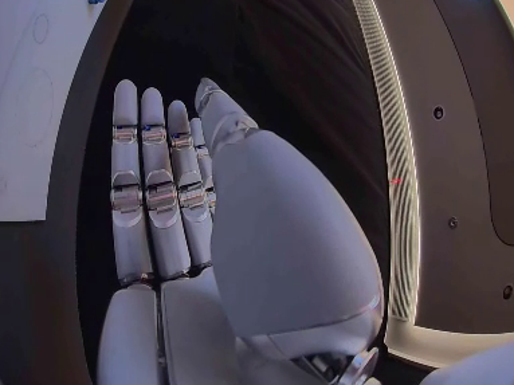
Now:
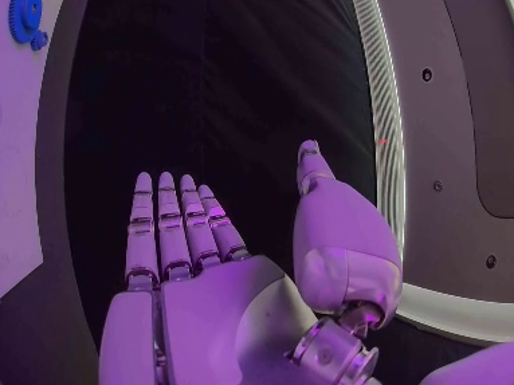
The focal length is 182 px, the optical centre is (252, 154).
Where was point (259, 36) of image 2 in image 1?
[283, 69]
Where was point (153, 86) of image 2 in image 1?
[182, 96]
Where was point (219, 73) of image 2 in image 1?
[245, 96]
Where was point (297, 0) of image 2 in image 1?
[316, 41]
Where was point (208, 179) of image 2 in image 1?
hidden
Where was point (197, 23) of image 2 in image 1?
[227, 48]
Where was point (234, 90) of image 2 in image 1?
[258, 114]
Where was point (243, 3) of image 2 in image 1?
[269, 37]
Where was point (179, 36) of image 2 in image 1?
[210, 56]
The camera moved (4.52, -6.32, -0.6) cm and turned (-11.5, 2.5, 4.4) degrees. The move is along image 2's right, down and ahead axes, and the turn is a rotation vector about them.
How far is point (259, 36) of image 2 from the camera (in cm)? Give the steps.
In image 1: (283, 69)
Lens distortion: too large to triangulate
Depth ≈ 71.1 cm
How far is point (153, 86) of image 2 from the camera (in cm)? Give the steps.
In image 1: (182, 96)
Lens distortion: too large to triangulate
Depth ≈ 49.2 cm
